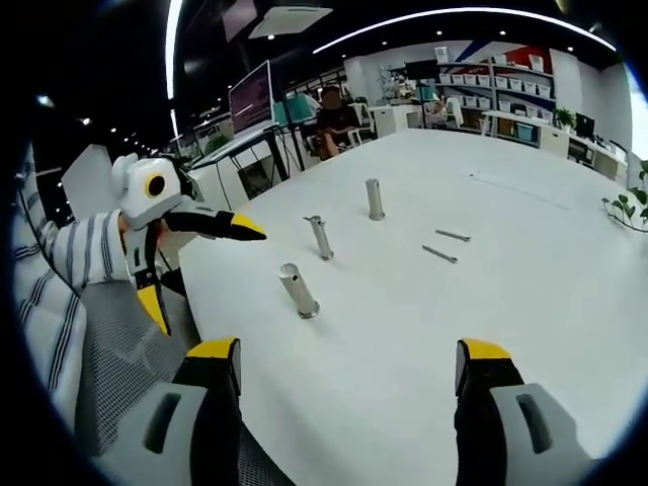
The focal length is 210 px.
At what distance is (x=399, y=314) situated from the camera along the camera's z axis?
0.20 metres

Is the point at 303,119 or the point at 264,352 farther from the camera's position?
the point at 303,119

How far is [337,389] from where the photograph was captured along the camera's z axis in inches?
6.10

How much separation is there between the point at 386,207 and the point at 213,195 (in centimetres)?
170.4

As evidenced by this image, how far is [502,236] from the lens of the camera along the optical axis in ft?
0.80

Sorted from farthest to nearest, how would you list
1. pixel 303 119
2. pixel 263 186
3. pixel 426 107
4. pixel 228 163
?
pixel 426 107 → pixel 263 186 → pixel 303 119 → pixel 228 163

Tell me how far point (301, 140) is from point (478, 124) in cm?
419.0

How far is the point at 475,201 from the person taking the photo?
0.33 m

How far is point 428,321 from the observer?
7.35 inches

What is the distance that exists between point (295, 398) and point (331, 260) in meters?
0.18

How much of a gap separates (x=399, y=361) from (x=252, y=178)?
2.53 metres

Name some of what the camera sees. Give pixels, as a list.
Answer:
- mesh chair seat [112,355]

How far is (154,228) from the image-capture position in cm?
17.6

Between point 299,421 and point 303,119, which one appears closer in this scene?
point 299,421

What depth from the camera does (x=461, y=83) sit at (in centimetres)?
320.9

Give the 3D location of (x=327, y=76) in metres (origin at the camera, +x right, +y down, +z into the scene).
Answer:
(-0.290, -4.689, 4.482)

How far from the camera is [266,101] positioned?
556 mm

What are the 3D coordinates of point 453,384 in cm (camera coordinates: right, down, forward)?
(9.5, 11.3, 13.2)
